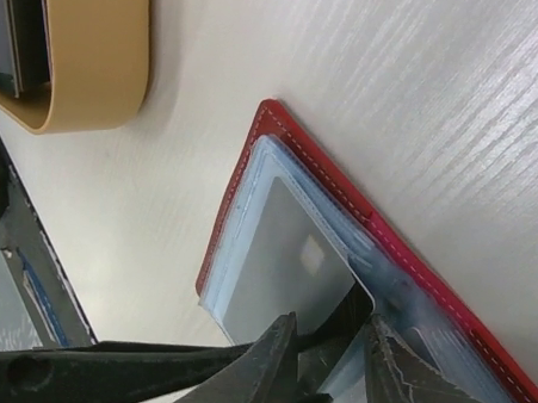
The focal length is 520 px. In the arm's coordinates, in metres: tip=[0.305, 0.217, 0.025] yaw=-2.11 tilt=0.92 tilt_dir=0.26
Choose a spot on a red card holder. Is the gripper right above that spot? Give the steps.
Red card holder: at (276, 123)
Where the gripper would land: (352, 313)
Error right in the picture ~ -0.038 m
Error up in the picture ~ 0.055 m
Picture right, in the arm's axes = (cos(yaw), sin(yaw)) = (cos(-2.11), sin(-2.11)) = (-0.513, -0.858)
Picture up, in the arm's axes = (-sin(yaw), cos(yaw)) = (0.858, -0.513)
Move = error right * picture right + error up * picture up = -0.038 * (-0.513, -0.858) + 0.055 * (0.858, -0.513) = (0.067, 0.004) m
Target = tip + move = (0.305, 0.217) + (0.067, 0.004) = (0.372, 0.221) m
Length of the move = sqrt(0.067**2 + 0.004**2) = 0.067 m
Lined up (within 0.02 m)? 0.067 >= 0.02, so no
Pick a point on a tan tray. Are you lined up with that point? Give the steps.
Tan tray: at (97, 6)
Where the gripper would land: (352, 313)
Error right in the picture ~ -0.116 m
Error up in the picture ~ 0.097 m
Picture right, in the arm's axes = (cos(yaw), sin(yaw)) = (cos(-2.11), sin(-2.11)) = (-0.513, -0.858)
Picture up, in the arm's axes = (-sin(yaw), cos(yaw)) = (0.858, -0.513)
Move = error right * picture right + error up * picture up = -0.116 * (-0.513, -0.858) + 0.097 * (0.858, -0.513) = (0.143, 0.050) m
Target = tip + move = (0.305, 0.217) + (0.143, 0.050) = (0.448, 0.267) m
Length of the move = sqrt(0.143**2 + 0.050**2) = 0.151 m
Lined up (within 0.02 m)? 0.151 >= 0.02, so no
